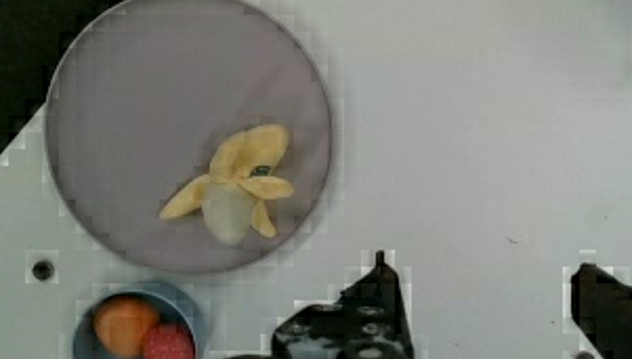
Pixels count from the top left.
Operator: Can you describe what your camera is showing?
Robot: A partly peeled banana, which looks like a toy, lies on a mauve-grey plate on a white table, with a blue-grey bowl holding an orange item and a red item below it and dark gripper fingers at the bottom edge.
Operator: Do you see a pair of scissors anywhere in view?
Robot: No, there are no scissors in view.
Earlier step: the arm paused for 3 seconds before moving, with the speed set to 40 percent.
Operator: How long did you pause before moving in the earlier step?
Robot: 3 seconds
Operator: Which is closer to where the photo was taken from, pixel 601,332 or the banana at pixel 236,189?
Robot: pixel 601,332
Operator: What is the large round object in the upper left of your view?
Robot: It is a mauve-grey plate.
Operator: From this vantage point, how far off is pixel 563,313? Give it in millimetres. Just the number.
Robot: 530
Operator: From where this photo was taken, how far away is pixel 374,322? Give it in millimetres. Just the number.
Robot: 126
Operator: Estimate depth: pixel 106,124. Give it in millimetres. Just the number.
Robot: 553
